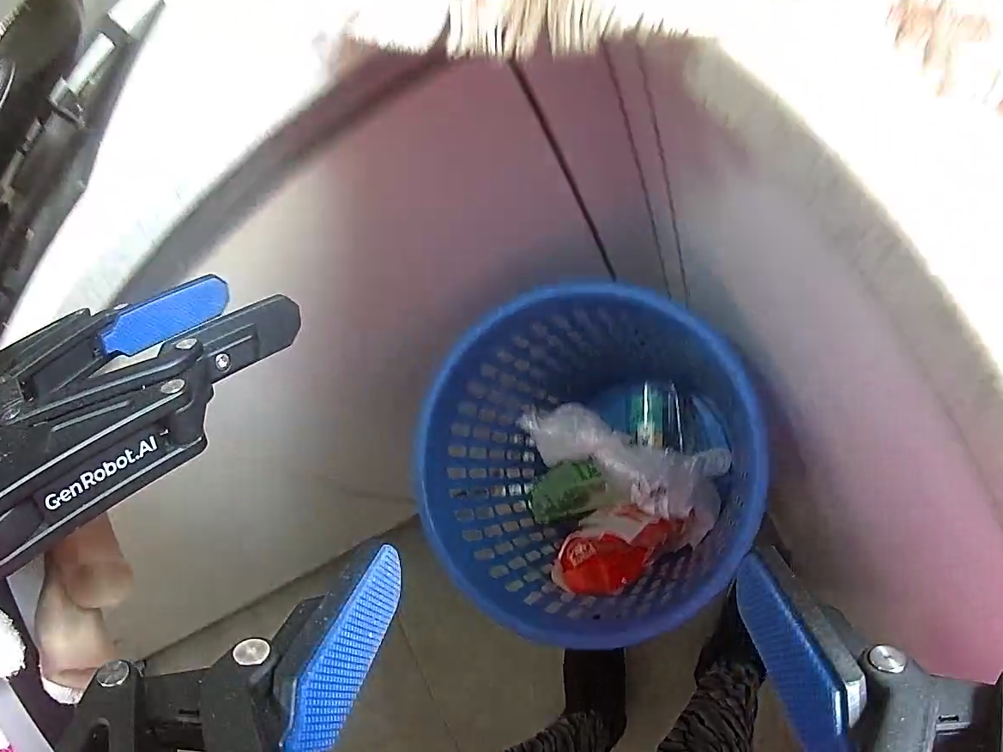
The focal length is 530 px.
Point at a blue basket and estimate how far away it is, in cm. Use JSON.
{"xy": [560, 345], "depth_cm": 43.9}
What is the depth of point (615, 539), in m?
0.44
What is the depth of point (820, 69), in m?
0.09
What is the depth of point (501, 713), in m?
0.84
